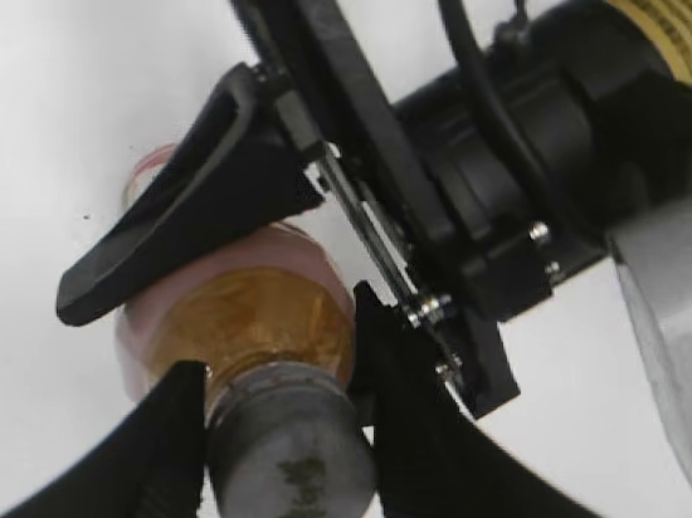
Estimate the distance between the fingertips and the grey cap at 292,484. Roughly is fine.
0.02 m

